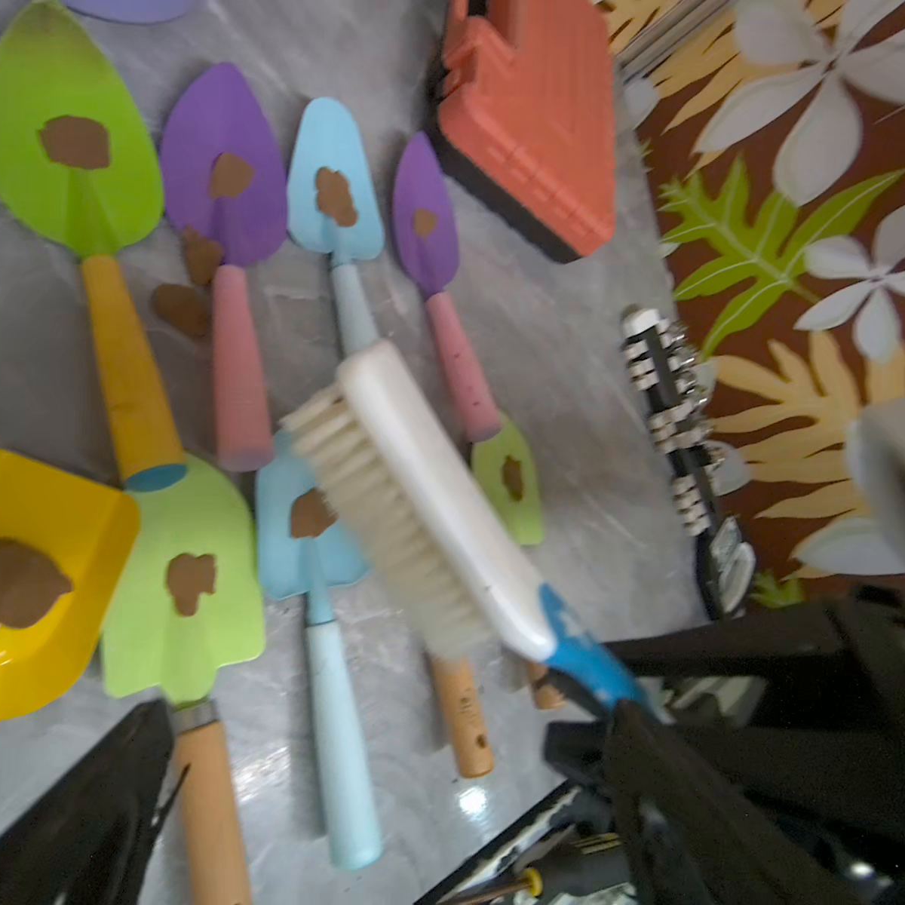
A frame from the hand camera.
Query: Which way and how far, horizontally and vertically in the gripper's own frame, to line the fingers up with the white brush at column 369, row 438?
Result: 0.4 centimeters left, then 3.5 centimeters up
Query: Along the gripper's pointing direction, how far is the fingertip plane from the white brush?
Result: 4.8 centimeters
